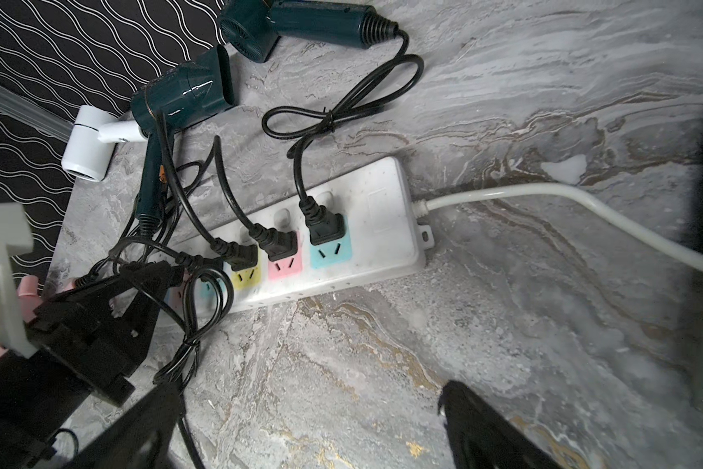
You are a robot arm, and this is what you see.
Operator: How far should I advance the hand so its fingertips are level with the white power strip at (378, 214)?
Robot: That'd be 12.1cm.
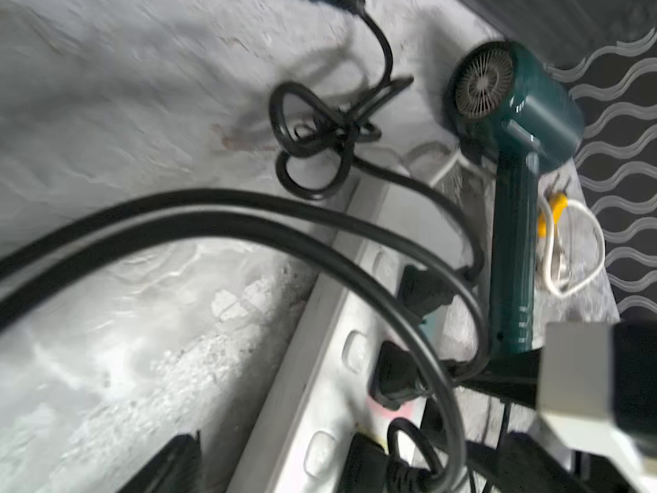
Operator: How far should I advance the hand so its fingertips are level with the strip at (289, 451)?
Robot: That'd be 3.7cm.
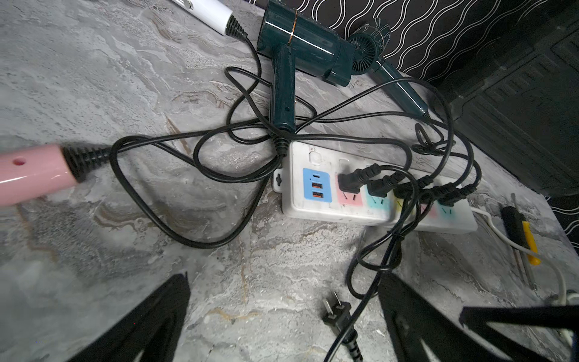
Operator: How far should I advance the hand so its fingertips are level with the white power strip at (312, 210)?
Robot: That'd be 10.4cm.
